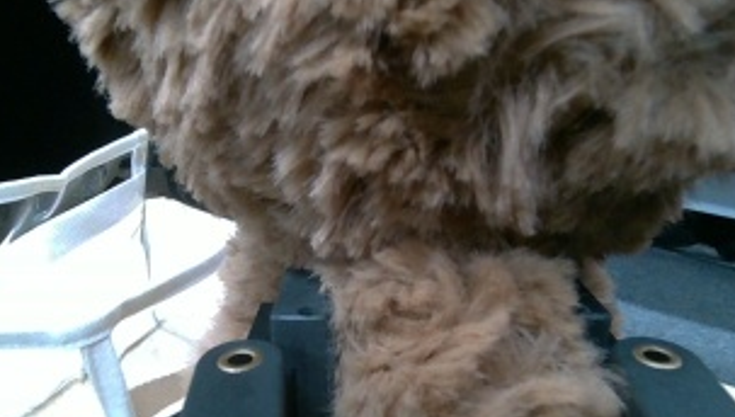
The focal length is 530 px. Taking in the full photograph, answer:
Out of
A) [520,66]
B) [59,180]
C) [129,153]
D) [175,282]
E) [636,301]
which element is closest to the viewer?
[520,66]

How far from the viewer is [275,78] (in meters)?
0.065

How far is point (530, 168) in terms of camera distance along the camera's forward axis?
6.5 cm

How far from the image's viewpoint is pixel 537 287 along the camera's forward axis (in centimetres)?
7.2

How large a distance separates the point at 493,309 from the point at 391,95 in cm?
3.0

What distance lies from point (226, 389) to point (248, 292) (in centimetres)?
2.9

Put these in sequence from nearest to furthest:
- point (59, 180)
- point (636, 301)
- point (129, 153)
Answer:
point (59, 180) < point (129, 153) < point (636, 301)

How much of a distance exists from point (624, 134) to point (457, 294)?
2.8 centimetres

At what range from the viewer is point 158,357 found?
466 mm

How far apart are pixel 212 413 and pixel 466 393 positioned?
0.031 m

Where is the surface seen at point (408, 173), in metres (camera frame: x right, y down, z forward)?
(0.005, -0.004, 0.068)

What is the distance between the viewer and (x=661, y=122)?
0.203ft

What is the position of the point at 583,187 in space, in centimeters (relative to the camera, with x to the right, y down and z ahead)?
(2.8, -0.3, 6.9)

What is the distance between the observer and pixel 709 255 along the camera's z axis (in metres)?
1.943

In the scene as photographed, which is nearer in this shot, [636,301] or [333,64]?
[333,64]

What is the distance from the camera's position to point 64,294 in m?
0.368

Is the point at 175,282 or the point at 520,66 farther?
the point at 175,282

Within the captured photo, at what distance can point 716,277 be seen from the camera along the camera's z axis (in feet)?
5.949

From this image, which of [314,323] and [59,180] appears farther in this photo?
[59,180]

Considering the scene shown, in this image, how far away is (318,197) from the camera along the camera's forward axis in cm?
7.0

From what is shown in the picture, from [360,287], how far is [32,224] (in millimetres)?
341

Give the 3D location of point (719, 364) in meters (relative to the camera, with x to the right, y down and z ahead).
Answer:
(0.965, 0.429, 1.406)

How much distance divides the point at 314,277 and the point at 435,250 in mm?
21
